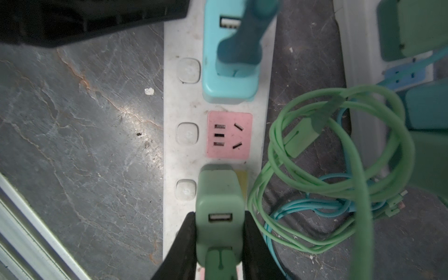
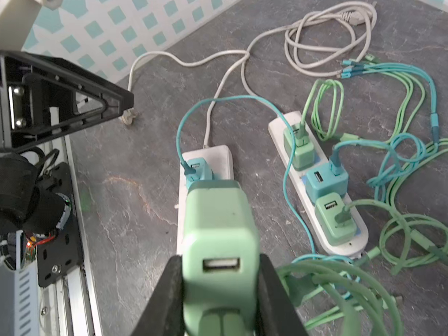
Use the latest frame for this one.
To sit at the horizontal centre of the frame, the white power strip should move left.
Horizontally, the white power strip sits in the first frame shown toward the right.
